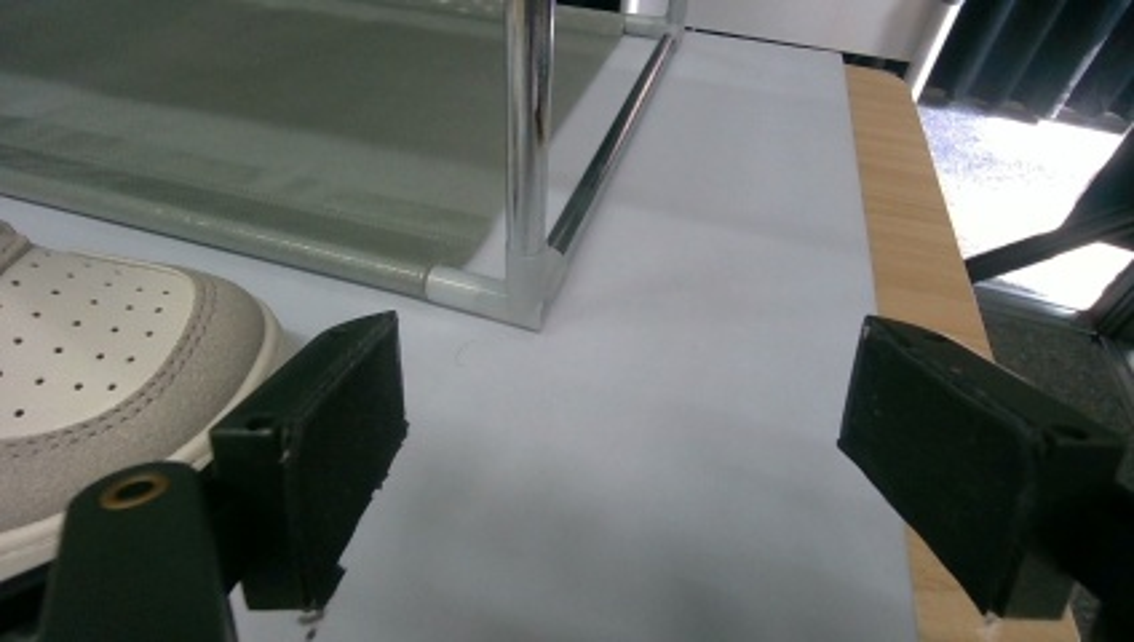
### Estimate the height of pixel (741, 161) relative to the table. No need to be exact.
0 cm

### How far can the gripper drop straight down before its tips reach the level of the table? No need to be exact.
4 cm

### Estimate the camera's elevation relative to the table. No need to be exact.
12 cm

